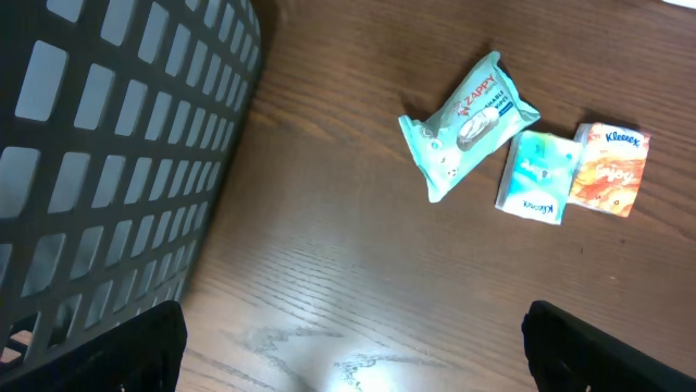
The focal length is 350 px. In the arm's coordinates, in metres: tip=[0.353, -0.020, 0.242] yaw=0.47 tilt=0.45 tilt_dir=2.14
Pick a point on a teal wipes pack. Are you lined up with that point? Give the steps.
Teal wipes pack: pixel (484, 114)
Going straight down, the gripper lands at: (362, 229)
Gap right in the picture ~ 0.102 m
Gap up in the picture ~ 0.102 m
Picture right, in the arm's axes = (cos(yaw), sin(yaw)) = (cos(0.47), sin(0.47)) = (0.892, 0.453)
Picture up, in the arm's axes = (-sin(yaw), cos(yaw)) = (-0.453, 0.892)
Move = gap right * picture right + gap up * picture up = 0.102 * (0.892, 0.453) + 0.102 * (-0.453, 0.892) = (0.045, 0.137) m
Goal = tip + move = (0.353, -0.020) + (0.045, 0.137) = (0.398, 0.117) m
Distance to move = sqrt(0.045**2 + 0.137**2) = 0.144 m
Lined up (within 0.02 m)? 0.144 >= 0.02, so no
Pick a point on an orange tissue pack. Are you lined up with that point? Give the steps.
Orange tissue pack: pixel (612, 162)
Going straight down, the gripper lands at: (362, 229)
Gap right in the picture ~ 0.212 m
Gap up in the picture ~ 0.063 m
Picture right, in the arm's axes = (cos(yaw), sin(yaw)) = (cos(0.47), sin(0.47)) = (0.892, 0.453)
Picture up, in the arm's axes = (-sin(yaw), cos(yaw)) = (-0.453, 0.892)
Move = gap right * picture right + gap up * picture up = 0.212 * (0.892, 0.453) + 0.063 * (-0.453, 0.892) = (0.161, 0.152) m
Goal = tip + move = (0.353, -0.020) + (0.161, 0.152) = (0.514, 0.132) m
Distance to move = sqrt(0.161**2 + 0.152**2) = 0.221 m
Lined up (within 0.02 m)? 0.221 >= 0.02, so no
